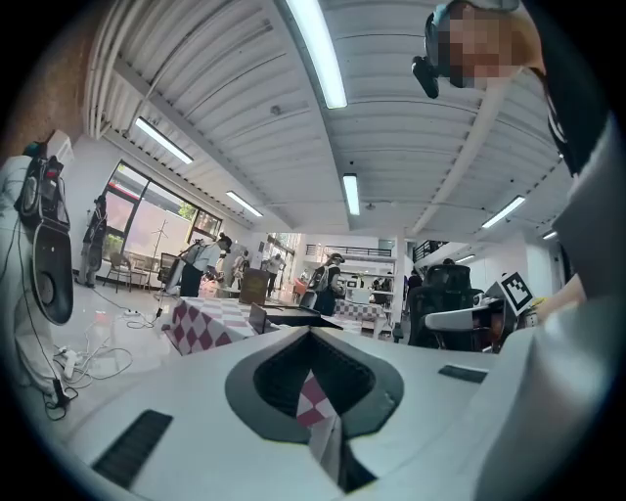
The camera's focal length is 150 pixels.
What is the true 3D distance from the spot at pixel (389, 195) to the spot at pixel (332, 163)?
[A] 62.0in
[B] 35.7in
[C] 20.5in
[A]
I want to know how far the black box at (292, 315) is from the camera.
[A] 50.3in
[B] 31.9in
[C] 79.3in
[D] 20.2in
[D]
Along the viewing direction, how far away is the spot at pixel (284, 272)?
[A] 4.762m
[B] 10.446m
[A]
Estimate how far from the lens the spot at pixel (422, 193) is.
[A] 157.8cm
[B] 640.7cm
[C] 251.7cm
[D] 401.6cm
[C]
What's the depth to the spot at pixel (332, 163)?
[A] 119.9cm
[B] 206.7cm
[B]
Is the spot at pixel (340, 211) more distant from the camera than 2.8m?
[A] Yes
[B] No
[A]
